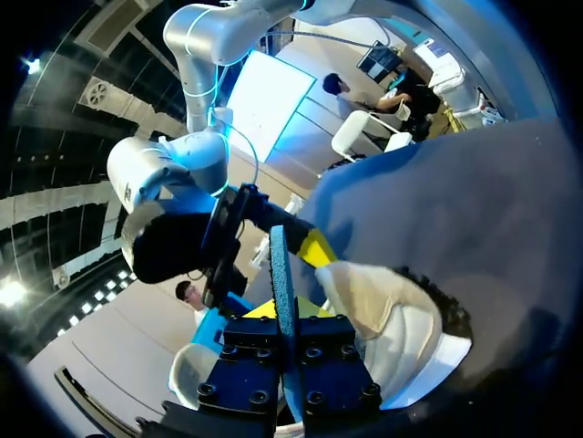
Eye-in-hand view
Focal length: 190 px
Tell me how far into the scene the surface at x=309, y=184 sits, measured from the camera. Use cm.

219.2

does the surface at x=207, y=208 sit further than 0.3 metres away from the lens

no

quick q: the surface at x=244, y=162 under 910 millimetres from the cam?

no

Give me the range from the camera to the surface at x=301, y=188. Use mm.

2241

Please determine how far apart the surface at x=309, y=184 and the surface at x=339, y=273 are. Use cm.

215.9

